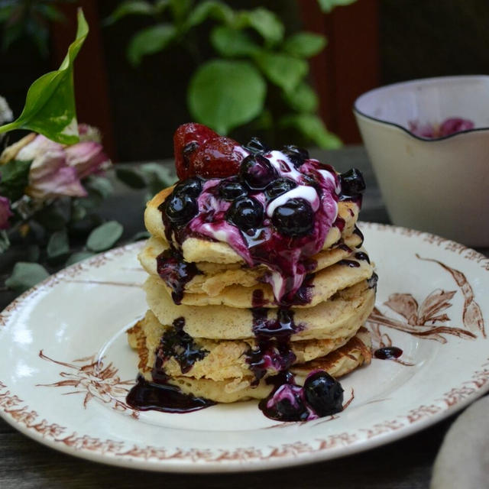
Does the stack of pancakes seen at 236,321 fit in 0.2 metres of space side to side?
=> Yes
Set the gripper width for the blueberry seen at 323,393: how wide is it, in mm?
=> 16 millimetres
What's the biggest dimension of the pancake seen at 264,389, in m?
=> 0.098 metres
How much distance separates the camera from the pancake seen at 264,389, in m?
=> 0.469 metres
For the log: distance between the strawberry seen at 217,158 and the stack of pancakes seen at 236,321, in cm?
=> 7.2 centimetres
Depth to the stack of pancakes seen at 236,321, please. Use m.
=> 0.473 metres
